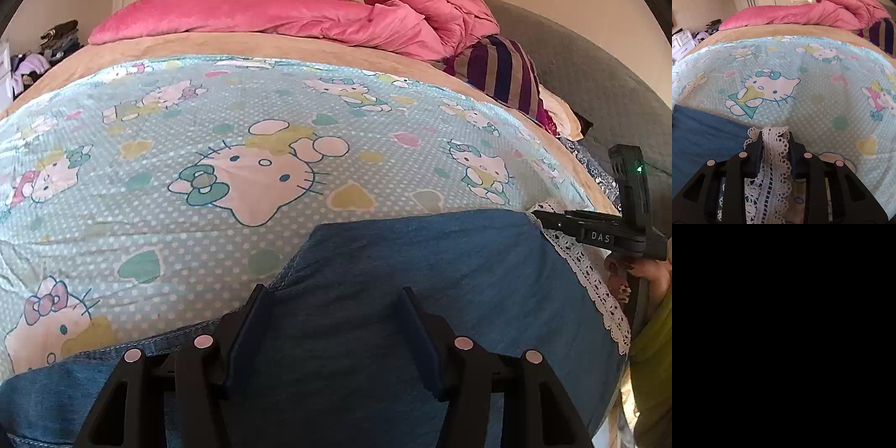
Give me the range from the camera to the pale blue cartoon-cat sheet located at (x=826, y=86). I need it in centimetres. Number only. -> 15.5
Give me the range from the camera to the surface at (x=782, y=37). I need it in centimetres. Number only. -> 29.7
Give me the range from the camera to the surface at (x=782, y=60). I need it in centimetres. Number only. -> 21.1
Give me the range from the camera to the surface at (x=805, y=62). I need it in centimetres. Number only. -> 19.9
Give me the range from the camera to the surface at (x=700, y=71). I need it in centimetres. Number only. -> 25.7
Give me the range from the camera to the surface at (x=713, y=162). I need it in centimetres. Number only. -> 5.7
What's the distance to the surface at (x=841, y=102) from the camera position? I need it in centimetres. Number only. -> 13.6
